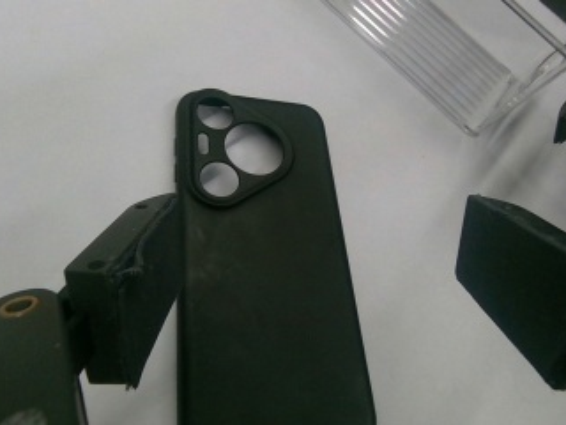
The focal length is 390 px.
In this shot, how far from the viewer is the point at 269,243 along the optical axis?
0.554 ft

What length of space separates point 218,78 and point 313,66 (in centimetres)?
6.3

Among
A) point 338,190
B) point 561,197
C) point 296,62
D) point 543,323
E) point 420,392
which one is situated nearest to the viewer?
point 543,323

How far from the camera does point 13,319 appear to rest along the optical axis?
6.2cm

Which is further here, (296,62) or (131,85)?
(296,62)

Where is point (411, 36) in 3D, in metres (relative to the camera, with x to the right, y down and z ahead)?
(0.093, -0.128, 0.279)

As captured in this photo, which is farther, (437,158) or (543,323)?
(437,158)

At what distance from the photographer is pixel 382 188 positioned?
0.706 feet

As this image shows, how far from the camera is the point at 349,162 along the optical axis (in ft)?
0.705

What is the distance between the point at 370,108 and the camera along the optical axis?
238 millimetres

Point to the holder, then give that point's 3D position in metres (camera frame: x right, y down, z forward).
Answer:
(471,62), at (0.143, -0.114, 0.290)

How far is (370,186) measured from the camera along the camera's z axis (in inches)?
8.38

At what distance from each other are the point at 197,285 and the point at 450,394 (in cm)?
12.8

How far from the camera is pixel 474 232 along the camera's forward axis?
0.094 m

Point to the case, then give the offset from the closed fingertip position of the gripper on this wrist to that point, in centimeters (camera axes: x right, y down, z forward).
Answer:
[269,293], offset (-1.5, 3.1, 4.8)

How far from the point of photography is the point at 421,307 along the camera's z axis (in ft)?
0.632

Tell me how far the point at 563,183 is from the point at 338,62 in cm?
18.1

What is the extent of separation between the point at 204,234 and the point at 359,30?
7.44 inches

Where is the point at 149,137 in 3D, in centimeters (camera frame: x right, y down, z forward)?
(-6.3, -3.6, 18.2)
